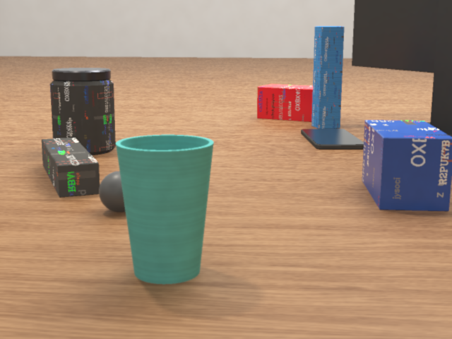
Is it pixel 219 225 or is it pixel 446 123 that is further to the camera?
pixel 446 123

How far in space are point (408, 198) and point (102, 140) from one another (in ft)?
1.49

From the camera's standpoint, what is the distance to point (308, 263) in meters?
0.49

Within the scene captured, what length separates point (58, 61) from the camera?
3651 millimetres

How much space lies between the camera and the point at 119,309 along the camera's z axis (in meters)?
0.41

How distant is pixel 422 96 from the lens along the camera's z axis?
175.7 cm

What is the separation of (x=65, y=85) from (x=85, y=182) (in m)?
0.24

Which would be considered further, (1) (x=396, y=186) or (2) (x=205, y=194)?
(1) (x=396, y=186)

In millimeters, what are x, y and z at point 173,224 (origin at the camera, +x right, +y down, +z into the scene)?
(-36, 37, 433)

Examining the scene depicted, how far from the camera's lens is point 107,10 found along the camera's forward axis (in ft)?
14.16

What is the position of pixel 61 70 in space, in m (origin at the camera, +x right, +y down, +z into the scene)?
(-0.227, -0.136, 0.882)

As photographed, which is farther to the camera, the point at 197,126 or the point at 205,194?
the point at 197,126

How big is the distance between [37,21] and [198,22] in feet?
3.62

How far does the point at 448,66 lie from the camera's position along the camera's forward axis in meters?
1.03

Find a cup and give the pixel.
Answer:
(165, 203)

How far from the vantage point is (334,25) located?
166.42 inches

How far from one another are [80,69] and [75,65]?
2472mm

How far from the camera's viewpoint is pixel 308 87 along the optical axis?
4.136 feet
